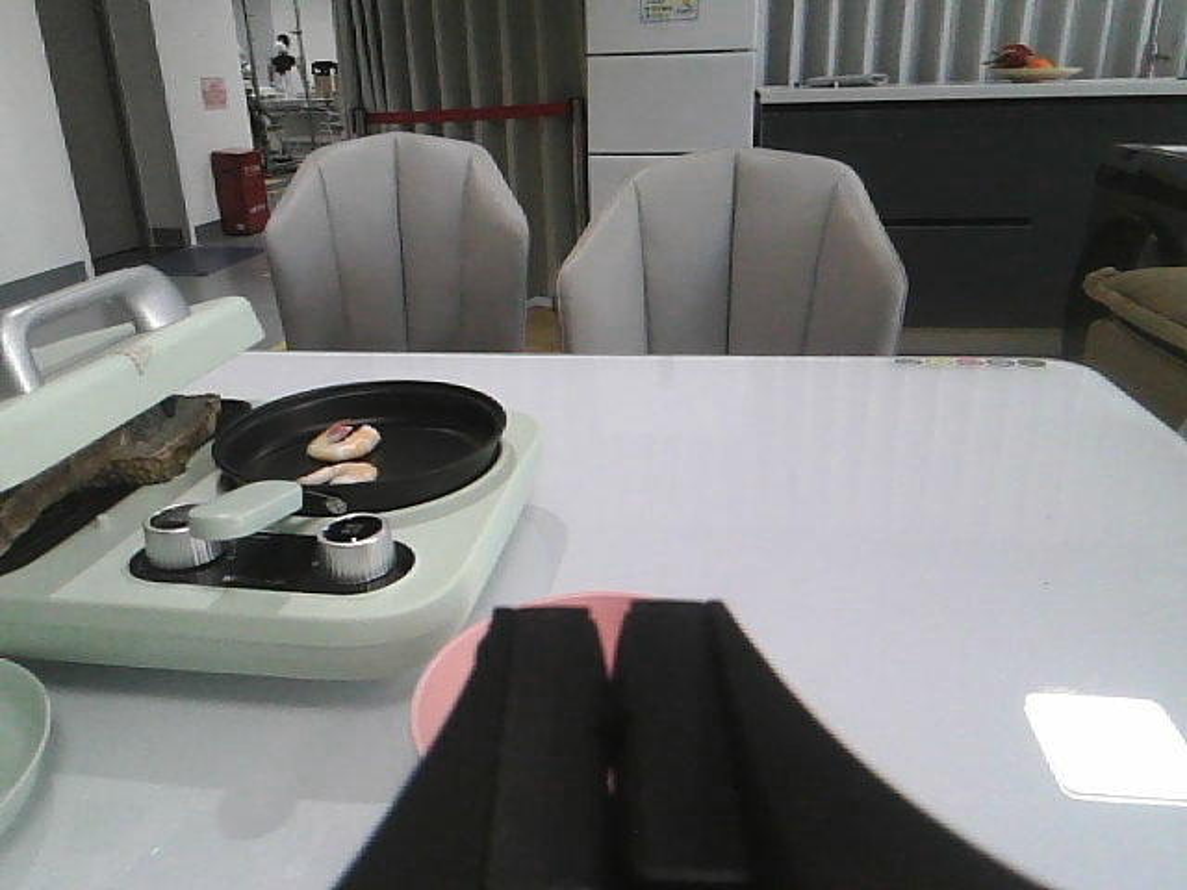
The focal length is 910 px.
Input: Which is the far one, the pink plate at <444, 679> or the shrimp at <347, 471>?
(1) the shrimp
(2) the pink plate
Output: (1) the shrimp
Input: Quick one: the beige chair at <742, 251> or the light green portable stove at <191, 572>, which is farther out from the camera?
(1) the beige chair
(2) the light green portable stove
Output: (1) the beige chair
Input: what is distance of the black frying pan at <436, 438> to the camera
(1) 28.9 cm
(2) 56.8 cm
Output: (2) 56.8 cm
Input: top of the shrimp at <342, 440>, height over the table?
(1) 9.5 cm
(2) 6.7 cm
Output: (2) 6.7 cm
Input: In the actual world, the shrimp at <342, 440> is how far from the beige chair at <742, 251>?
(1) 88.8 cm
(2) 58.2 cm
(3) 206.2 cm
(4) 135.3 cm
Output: (1) 88.8 cm
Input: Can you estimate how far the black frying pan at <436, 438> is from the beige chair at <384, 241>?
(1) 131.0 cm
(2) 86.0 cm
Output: (1) 131.0 cm
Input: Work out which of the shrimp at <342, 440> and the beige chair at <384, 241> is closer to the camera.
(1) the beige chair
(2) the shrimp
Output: (2) the shrimp
